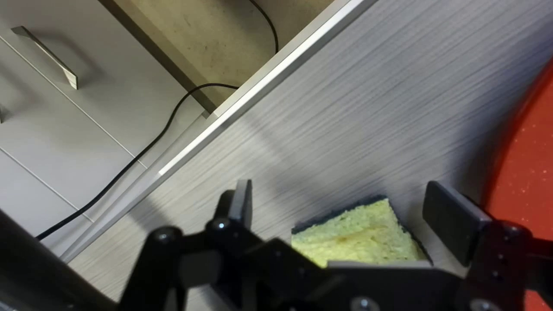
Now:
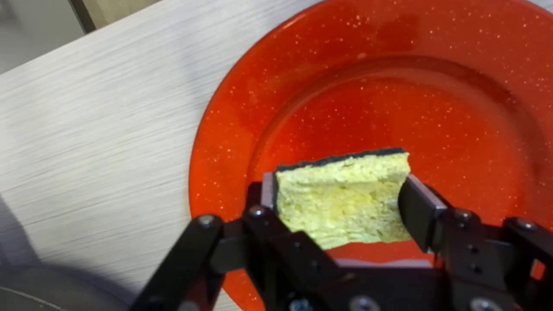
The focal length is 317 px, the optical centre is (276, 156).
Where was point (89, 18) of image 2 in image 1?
[151, 42]
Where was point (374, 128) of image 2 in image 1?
out of view
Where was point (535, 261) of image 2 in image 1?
on the gripper
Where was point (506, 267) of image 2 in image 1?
on the gripper
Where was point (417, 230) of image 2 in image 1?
on the gripper
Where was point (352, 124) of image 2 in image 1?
out of view
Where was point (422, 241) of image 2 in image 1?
on the gripper
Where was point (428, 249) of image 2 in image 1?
on the gripper
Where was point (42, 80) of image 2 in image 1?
[245, 146]
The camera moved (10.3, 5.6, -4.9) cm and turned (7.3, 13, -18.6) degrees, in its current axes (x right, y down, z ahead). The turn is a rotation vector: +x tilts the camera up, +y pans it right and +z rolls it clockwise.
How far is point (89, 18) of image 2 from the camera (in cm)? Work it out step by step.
Match in image 1: (151, 42)
Lens distortion: small
Without the rotation = (151, 42) rotated by (-7.3, -13, 18.6) degrees = (110, 28)
Parallax in x = 110 - 89 = 21 px
Pixels from centre = 110 - 276 = -166 px
Depth = (focal length · move right - pixels from centre · move ahead) / parallax = (317 · 10.3 - (-166) · (-4.9)) / 21 = (3265.1 - 813.4) / 21 = 2451.7 / 21 = 116.7 cm
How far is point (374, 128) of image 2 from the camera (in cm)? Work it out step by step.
Match in image 1: out of view, so can't triangulate
Depth by eye ≈ 20.2 cm
